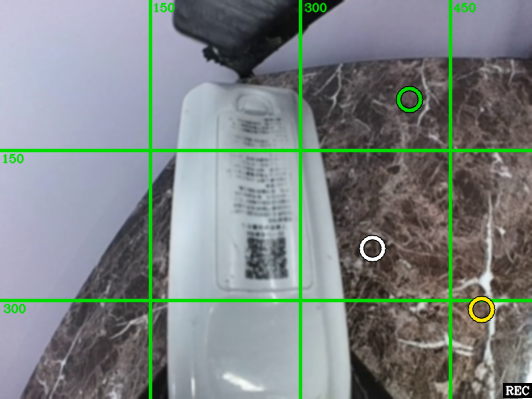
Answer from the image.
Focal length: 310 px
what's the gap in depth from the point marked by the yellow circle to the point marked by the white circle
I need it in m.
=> 0.094 meters
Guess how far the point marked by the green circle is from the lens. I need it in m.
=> 0.433 meters
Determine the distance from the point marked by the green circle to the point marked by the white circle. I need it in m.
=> 0.267 meters
